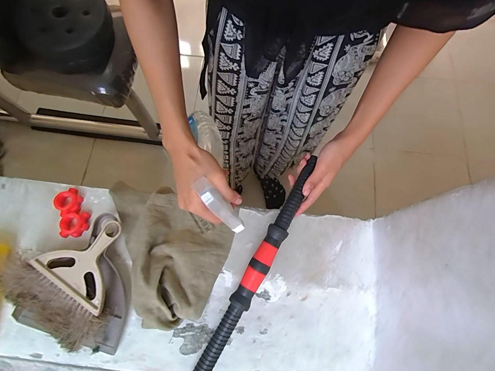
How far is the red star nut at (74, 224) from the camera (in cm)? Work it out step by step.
Endpoints: (58, 225), (89, 225)
Actual span ≈ 5.2 cm
Apparent span = 89 - 58 = 31 px
Focal length ≈ 270 px
Depth = focal length × actual span / apparent span = 270 × 5.2 / 31 = 45.3 cm
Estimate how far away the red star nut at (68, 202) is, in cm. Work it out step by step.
Endpoints: (53, 200), (83, 200)
Actual span ≈ 5.2 cm
Apparent span = 83 - 53 = 30 px
Depth = focal length × actual span / apparent span = 270 × 5.2 / 30 = 46.8 cm
